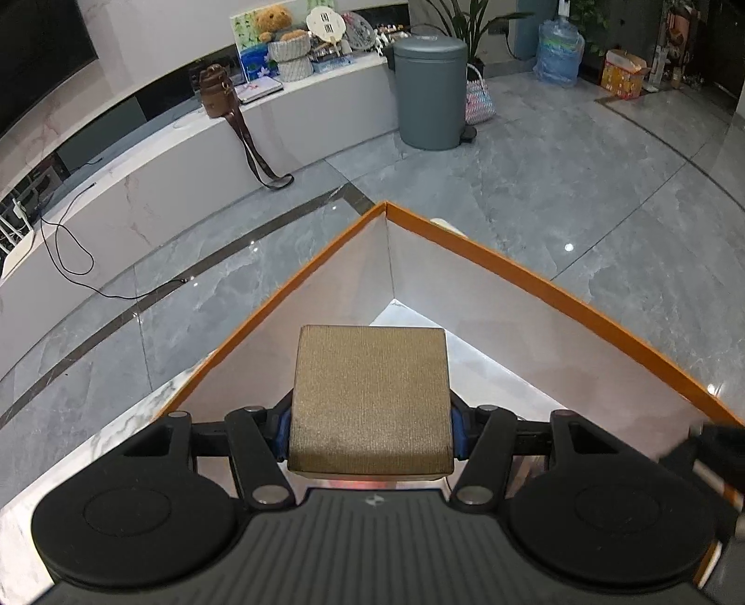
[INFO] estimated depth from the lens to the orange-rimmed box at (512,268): 18.6 centimetres
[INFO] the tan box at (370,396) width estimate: 5.4 centimetres
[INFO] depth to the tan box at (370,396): 11.5 centimetres
